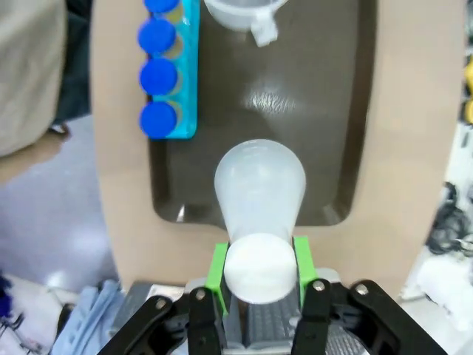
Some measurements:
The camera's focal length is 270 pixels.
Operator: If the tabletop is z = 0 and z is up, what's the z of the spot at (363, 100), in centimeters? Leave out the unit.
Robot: 2.3
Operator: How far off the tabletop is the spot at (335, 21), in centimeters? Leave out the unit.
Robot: 0.0
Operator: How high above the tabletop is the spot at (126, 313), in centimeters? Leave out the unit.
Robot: 9.1
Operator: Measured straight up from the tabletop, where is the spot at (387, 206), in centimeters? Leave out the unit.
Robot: 0.0
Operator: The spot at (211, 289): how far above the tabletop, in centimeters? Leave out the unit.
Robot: 27.3
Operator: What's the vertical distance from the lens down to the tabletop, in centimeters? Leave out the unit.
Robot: 35.4
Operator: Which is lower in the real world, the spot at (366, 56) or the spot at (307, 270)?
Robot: spot at (366, 56)
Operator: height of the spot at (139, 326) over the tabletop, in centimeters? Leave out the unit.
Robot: 29.6
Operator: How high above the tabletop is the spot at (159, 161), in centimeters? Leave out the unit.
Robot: 1.8
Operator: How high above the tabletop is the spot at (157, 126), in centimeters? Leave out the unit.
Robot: 11.7
